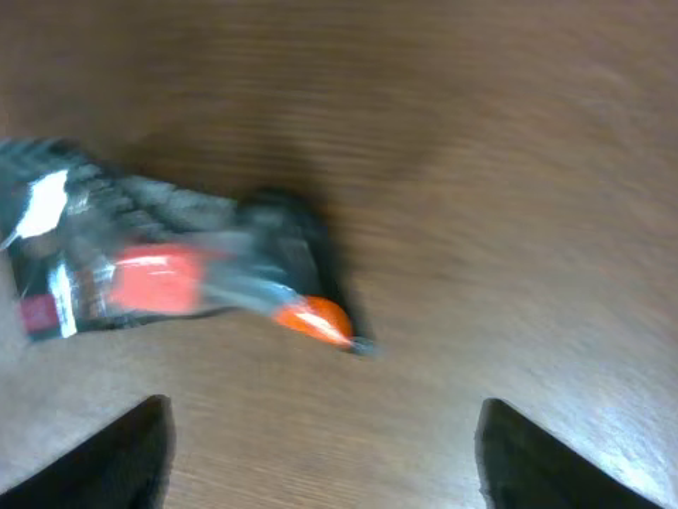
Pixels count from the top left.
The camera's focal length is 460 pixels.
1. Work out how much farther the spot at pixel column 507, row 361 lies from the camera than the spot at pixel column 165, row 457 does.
6.7 cm
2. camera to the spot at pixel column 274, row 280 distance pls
14.1 cm
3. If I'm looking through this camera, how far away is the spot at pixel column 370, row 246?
16.2 cm
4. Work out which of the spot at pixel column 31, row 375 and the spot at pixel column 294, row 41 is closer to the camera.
the spot at pixel column 294, row 41
